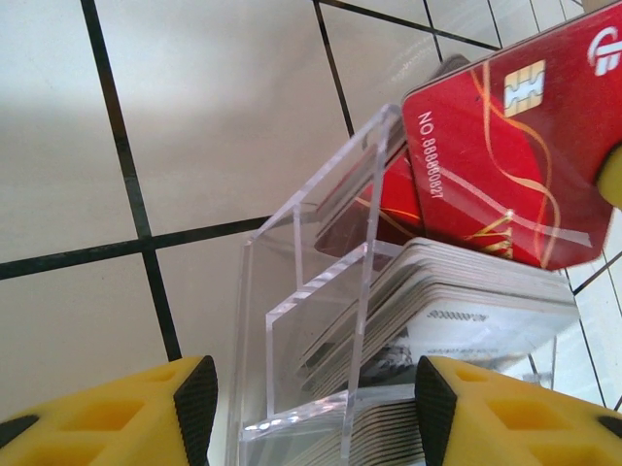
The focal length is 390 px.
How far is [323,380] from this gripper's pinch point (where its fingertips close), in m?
0.005

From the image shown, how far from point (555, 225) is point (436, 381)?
0.210ft

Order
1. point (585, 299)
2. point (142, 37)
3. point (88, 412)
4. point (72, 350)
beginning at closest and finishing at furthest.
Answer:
point (88, 412), point (72, 350), point (142, 37), point (585, 299)

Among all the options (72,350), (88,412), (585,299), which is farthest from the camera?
(585,299)

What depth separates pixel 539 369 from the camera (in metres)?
0.242

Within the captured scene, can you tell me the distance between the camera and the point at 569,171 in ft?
0.324

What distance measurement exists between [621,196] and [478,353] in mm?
59

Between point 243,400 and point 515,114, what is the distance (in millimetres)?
110

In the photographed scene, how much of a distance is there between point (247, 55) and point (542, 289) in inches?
5.23

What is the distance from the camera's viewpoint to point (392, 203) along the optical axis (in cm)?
9.9

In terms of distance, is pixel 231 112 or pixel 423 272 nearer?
pixel 423 272

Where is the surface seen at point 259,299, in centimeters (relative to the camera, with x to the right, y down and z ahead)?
(-1.7, 2.2, 13.2)

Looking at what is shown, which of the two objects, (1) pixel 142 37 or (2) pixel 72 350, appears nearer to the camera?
(2) pixel 72 350

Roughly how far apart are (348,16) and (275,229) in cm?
12.2

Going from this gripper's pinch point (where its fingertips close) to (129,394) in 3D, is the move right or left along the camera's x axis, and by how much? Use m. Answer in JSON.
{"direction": "left", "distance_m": 0.035}

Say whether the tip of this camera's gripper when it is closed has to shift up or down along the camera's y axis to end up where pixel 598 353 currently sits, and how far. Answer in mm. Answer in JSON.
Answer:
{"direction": "down", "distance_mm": 61}

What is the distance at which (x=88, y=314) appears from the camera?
0.329 ft

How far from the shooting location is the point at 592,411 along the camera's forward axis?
64 millimetres

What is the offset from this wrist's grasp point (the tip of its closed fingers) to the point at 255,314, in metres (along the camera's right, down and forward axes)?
(-0.020, -0.008, 0.036)

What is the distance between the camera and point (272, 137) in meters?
0.148

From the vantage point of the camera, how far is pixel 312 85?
0.166 m

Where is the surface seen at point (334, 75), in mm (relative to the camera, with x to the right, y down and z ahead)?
(12, -74, 176)

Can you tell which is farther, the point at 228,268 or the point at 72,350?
the point at 228,268

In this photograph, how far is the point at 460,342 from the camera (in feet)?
0.350

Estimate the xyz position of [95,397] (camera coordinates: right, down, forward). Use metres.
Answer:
(-0.040, 0.030, 0.071)

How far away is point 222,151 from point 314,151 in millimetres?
42

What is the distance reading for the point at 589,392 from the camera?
0.282m
